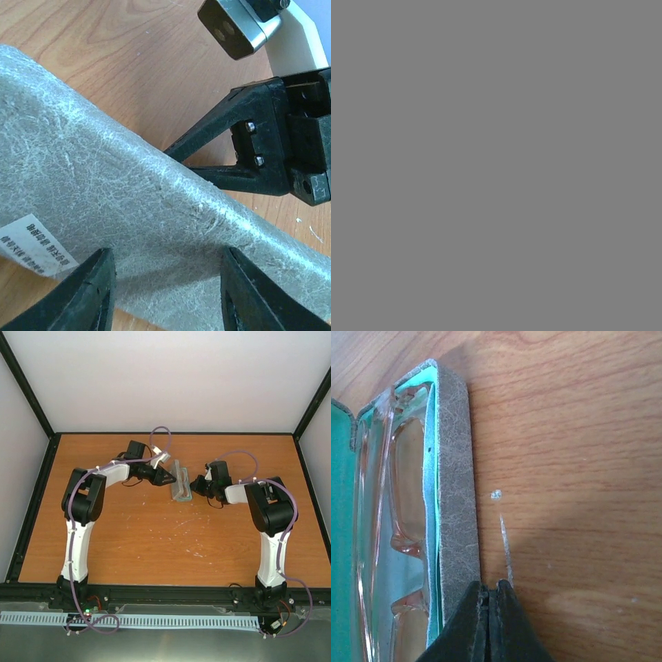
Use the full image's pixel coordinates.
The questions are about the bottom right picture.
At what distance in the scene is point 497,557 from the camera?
0.102 m

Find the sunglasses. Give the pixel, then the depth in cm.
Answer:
(394, 530), 12.5 cm

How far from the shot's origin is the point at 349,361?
202 mm

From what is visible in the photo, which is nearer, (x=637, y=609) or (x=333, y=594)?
(x=637, y=609)

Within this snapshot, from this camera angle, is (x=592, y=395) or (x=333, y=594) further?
(x=333, y=594)

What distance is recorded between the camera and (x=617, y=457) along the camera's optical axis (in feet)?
0.260

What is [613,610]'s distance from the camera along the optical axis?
77 mm

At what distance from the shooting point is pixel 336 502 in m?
0.139

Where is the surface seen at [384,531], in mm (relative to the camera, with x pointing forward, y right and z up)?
(129, -49, -15)

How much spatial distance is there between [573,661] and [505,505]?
49 millimetres

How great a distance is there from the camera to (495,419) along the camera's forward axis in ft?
0.356

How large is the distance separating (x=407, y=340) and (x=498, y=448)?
0.308 ft

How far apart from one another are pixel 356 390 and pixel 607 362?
167 millimetres

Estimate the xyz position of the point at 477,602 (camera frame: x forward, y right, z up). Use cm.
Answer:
(7.6, -0.5, -2.7)

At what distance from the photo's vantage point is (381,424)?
0.444 ft

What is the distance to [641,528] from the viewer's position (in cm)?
7.4

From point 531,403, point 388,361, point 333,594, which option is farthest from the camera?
point 388,361

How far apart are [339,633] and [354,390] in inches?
5.81
